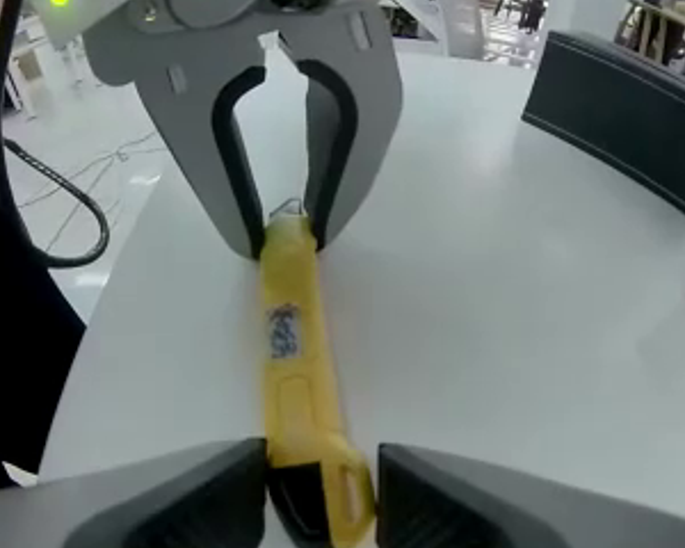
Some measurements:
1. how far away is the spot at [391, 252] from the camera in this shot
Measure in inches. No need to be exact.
7 inches
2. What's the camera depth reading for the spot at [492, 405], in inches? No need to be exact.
5 inches
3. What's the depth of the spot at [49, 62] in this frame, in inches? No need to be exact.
81 inches
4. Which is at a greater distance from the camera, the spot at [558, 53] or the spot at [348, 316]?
the spot at [558, 53]
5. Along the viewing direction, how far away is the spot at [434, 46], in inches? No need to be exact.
112 inches
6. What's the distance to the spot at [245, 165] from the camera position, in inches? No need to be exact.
6 inches
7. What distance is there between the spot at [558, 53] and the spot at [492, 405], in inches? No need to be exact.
12 inches
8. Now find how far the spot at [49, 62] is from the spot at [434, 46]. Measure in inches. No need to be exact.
136 inches
